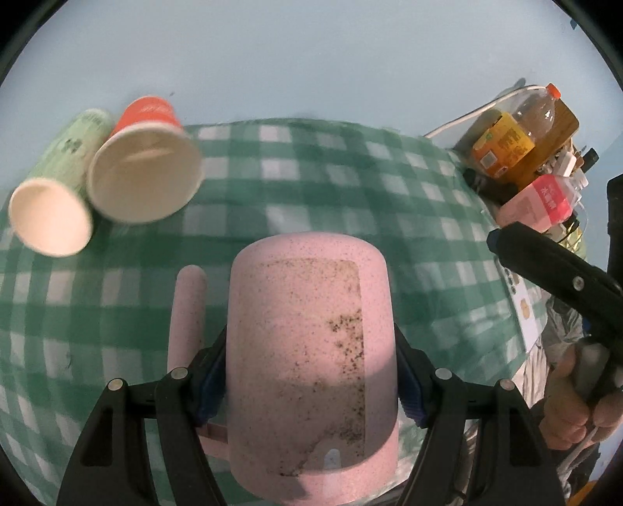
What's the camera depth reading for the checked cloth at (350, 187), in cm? 24.3
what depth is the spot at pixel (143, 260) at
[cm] 15.3
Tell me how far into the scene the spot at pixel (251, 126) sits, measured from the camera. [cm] 24.2
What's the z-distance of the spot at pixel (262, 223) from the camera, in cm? 19.6
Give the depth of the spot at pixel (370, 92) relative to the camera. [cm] 24.5
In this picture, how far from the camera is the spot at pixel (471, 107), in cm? 27.5
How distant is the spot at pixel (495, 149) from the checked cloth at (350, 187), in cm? 32.4
